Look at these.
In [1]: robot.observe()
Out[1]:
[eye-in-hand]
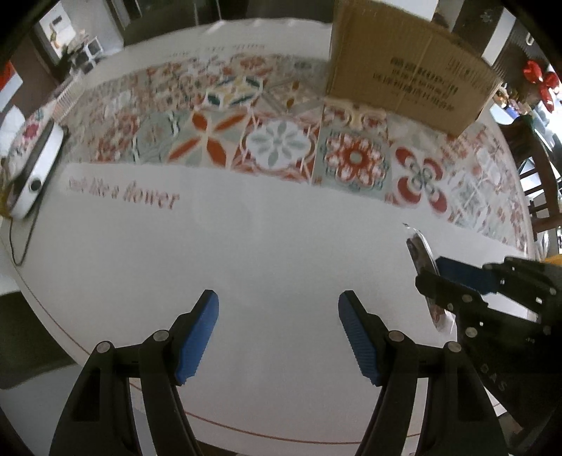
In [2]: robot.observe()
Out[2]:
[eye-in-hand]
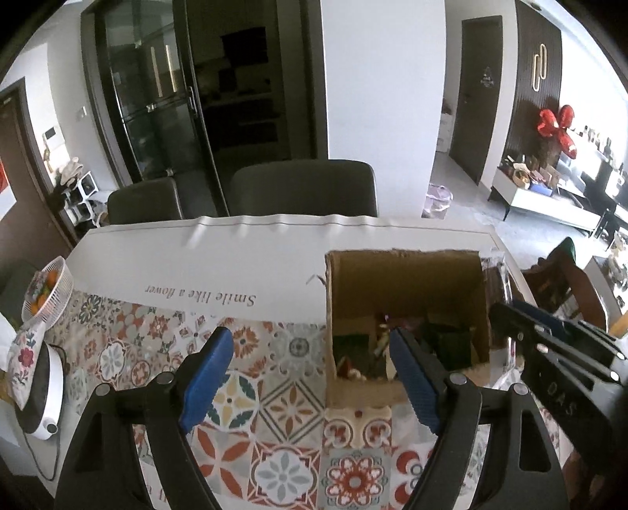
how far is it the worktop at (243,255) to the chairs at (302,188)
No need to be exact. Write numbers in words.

twenty-two centimetres

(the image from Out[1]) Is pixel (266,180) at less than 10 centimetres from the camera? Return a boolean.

false

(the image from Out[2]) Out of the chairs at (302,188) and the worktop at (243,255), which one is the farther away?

the chairs

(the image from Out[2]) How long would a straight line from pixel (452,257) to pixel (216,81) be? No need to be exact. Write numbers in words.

one hundred seventy-eight centimetres

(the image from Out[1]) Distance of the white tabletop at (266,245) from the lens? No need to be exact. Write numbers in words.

twenty centimetres

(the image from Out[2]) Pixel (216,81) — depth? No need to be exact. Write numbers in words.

one hundred twenty centimetres

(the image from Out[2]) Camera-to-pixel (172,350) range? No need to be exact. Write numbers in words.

thirty-five centimetres

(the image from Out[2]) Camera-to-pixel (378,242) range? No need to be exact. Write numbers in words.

fifty centimetres

